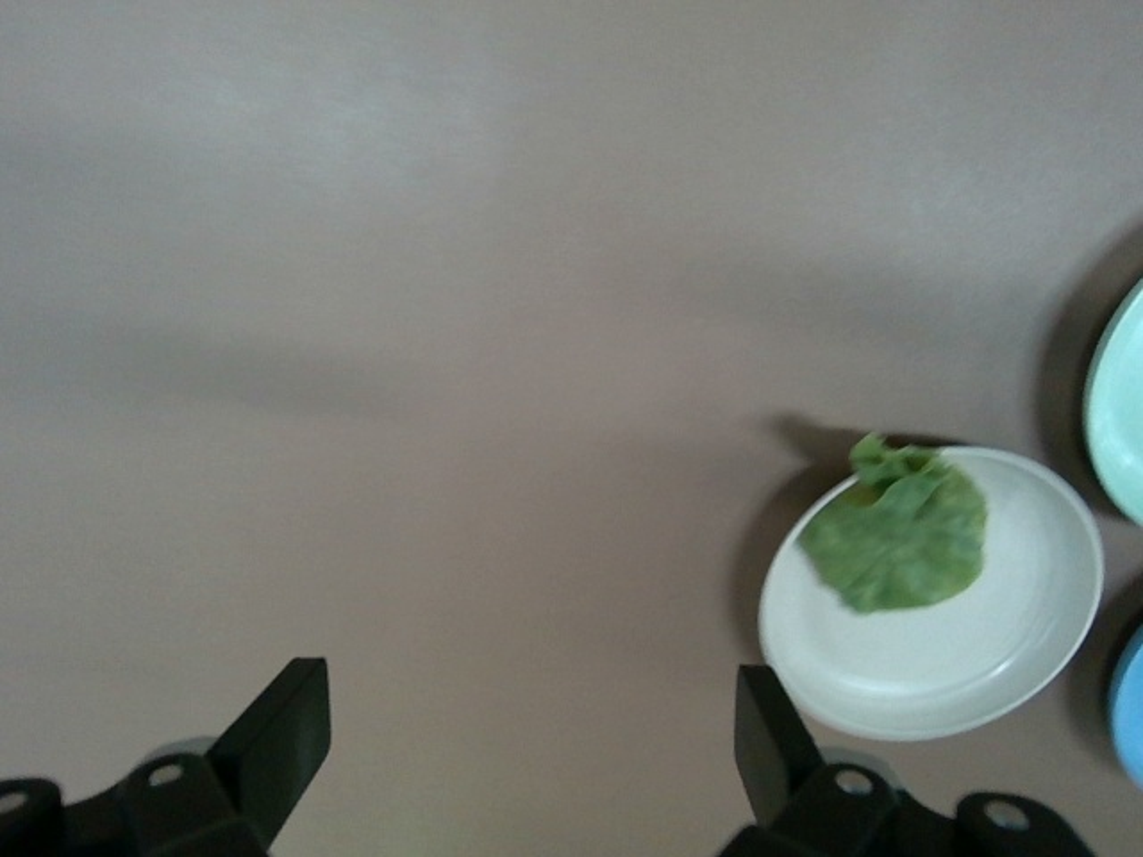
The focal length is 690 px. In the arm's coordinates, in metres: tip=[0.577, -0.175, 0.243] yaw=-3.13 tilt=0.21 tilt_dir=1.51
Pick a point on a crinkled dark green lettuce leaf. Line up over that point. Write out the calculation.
Crinkled dark green lettuce leaf: pixel (895, 543)
Going straight down, the gripper lands at: (565, 417)
Gap right in the picture ≈ 0.195 m
Gap up in the picture ≈ -0.077 m
Picture right, in the arm's axes = (cos(yaw), sin(yaw)) = (cos(-3.13), sin(-3.13)) = (-1.000, -0.012)
Picture up, in the arm's axes = (-sin(yaw), cos(yaw)) = (0.012, -1.000)
Move = gap right × picture right + gap up × picture up = 0.195 × (-1.000, -0.012) + (-0.077) × (0.012, -1.000) = (-0.196, 0.075) m
New position = tip + move = (0.577, -0.175) + (-0.196, 0.075) = (0.381, -0.100) m
Distance to move = √((-0.196)² + 0.075²) = 0.210 m
Lined up to begin with (within 0.02 m)? 0.210 ≥ 0.02, so no
